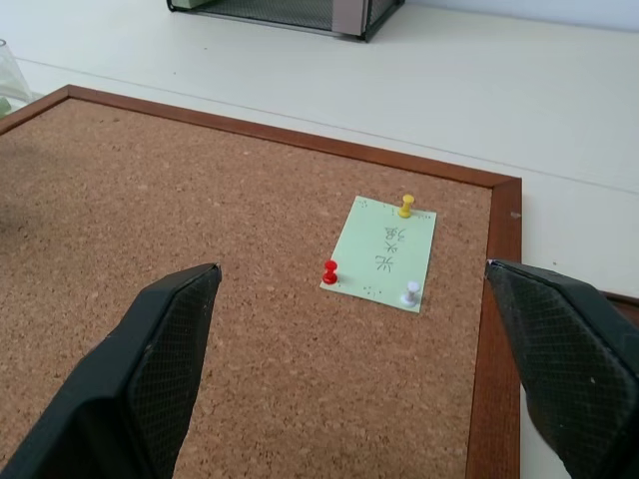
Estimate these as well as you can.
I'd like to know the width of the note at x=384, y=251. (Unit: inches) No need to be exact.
2

